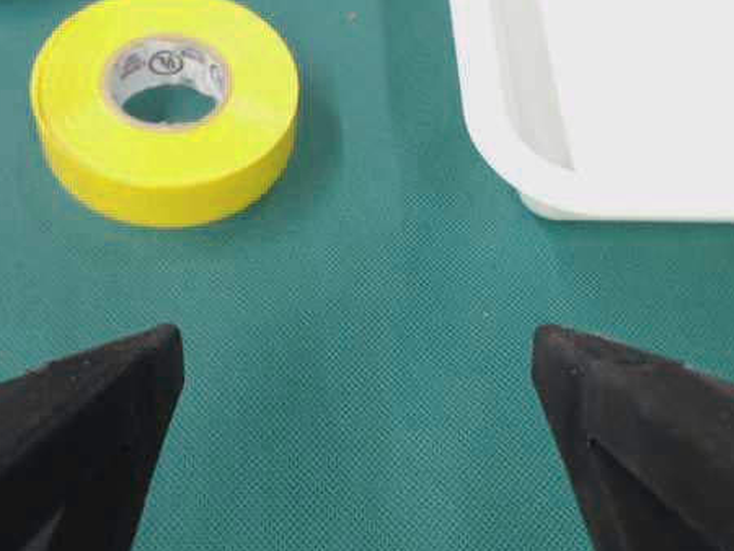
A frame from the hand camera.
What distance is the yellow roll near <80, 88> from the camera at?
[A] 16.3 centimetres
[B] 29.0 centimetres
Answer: [B] 29.0 centimetres
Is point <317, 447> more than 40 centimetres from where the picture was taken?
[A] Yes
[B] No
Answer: [B] No
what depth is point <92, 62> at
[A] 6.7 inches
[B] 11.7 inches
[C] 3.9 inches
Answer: [B] 11.7 inches
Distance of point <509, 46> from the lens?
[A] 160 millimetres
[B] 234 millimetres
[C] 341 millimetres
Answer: [C] 341 millimetres
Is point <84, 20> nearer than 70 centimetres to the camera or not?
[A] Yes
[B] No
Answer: [A] Yes
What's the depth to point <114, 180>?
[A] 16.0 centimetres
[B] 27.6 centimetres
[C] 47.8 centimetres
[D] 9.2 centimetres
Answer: [B] 27.6 centimetres
